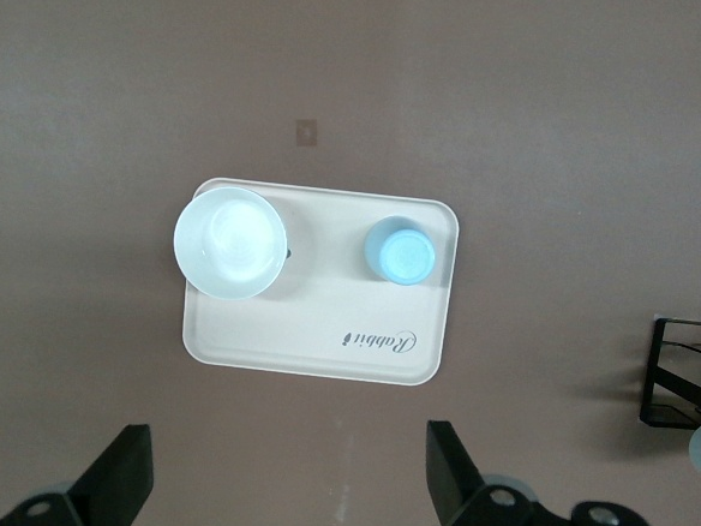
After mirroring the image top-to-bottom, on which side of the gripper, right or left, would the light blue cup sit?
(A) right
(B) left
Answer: (A)
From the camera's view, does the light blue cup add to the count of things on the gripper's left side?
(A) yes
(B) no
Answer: (B)
